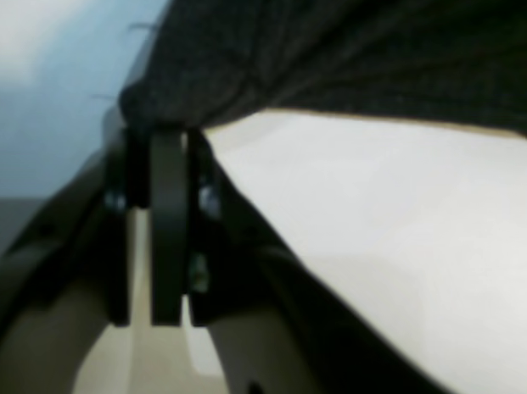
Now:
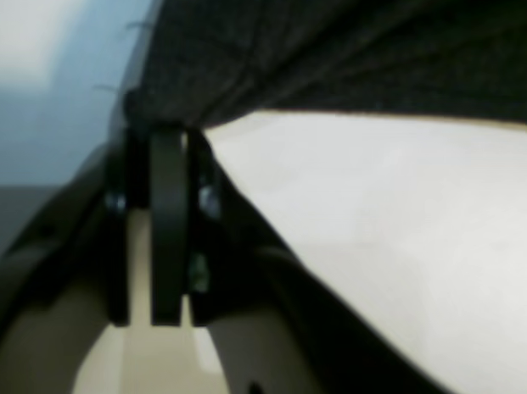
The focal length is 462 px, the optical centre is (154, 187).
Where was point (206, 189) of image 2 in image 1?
on the gripper
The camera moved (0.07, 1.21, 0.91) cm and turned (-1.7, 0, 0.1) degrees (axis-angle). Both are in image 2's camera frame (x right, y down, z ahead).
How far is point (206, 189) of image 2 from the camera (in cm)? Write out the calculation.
In image 1: it moves with the camera, so can't triangulate
Depth by eye: about 9.1 cm
